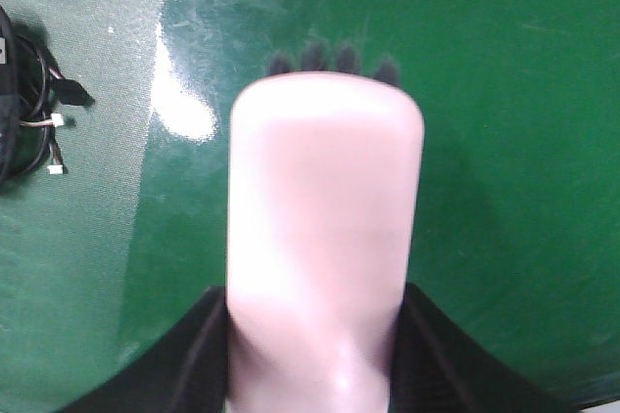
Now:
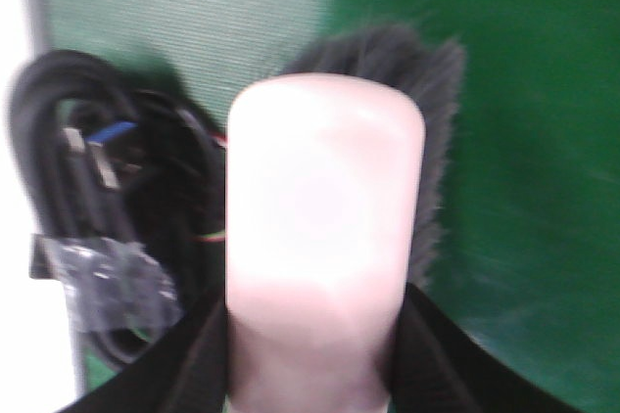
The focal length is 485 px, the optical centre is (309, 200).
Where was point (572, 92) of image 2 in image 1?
[269, 41]
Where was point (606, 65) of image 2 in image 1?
[283, 27]
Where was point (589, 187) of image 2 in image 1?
hidden
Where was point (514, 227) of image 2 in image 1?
hidden
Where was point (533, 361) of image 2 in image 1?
hidden
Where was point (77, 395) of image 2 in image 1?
out of view
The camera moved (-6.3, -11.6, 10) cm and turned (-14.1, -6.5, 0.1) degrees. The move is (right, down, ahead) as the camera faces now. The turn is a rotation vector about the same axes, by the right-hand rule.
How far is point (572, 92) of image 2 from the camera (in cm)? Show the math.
Same point in image 1: (269, 41)
Lens distortion: small
Without the rotation = (269, 41) rotated by (14.1, 6.5, -0.1) degrees = (322, -105)
Shift in x = 322 - 572 = -250 px
Pixels from centre = 322 - 309 = 13 px
Depth = (focal length * move right - pixels from centre * move ahead) / shift = (485 * (-6.3) - 13 * 10) / (-250) = (-3055.5 - 130) / (-250) = -3185.5 / (-250) = 12.7 cm
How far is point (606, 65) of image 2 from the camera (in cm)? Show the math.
Same point in image 1: (283, 27)
Lens distortion: small
Without the rotation = (283, 27) rotated by (14.1, 6.5, -0.1) degrees = (338, -124)
Shift in x = 338 - 606 = -268 px
Pixels from centre = 338 - 309 = 29 px
Depth = (focal length * move right - pixels from centre * move ahead) / shift = (485 * (-6.3) - 29 * 10) / (-268) = (-3055.5 - 290) / (-268) = -3345.5 / (-268) = 12.5 cm
